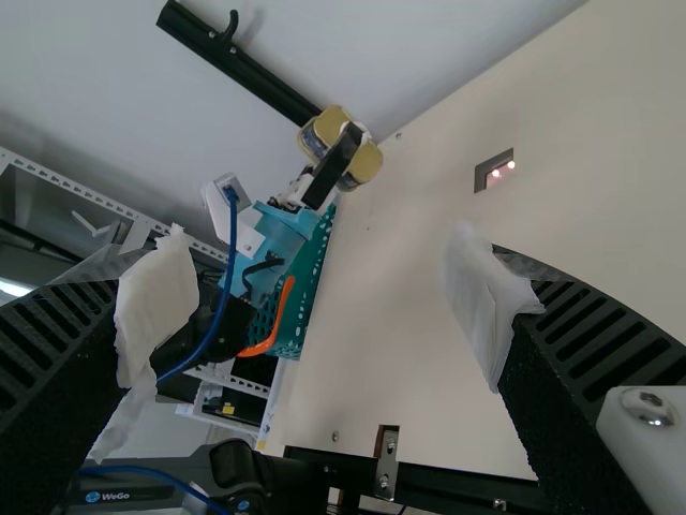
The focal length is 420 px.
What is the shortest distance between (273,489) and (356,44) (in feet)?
2.368

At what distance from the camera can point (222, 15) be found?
0.751m

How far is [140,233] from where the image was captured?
127.9 centimetres

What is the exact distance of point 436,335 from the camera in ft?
1.738

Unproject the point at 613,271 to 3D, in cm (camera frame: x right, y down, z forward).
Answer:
(25.1, 1.4, 38.8)

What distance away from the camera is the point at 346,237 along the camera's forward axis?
0.821 metres

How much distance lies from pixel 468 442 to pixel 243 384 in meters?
1.073

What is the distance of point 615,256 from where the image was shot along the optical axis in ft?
1.286

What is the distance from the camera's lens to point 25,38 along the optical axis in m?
0.905

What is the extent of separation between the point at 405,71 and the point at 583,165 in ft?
1.408

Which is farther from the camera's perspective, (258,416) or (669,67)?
(258,416)

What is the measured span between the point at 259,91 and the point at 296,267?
0.357 meters

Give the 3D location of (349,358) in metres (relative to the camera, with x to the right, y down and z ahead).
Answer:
(0.010, 0.157, 0.653)

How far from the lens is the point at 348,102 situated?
87.4 centimetres

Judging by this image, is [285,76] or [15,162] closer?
[285,76]

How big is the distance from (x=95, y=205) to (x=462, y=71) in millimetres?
1083

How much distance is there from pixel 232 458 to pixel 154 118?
0.865 meters

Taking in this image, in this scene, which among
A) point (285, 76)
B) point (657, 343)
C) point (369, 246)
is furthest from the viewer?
point (285, 76)

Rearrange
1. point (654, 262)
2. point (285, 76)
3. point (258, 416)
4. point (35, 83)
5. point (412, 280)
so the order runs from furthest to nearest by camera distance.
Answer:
point (258, 416)
point (35, 83)
point (285, 76)
point (412, 280)
point (654, 262)

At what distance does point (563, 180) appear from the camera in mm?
475

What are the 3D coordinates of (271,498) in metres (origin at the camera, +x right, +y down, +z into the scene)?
(-0.090, 0.300, 0.519)

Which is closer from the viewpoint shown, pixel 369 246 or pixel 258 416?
pixel 369 246

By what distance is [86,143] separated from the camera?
119.9 centimetres
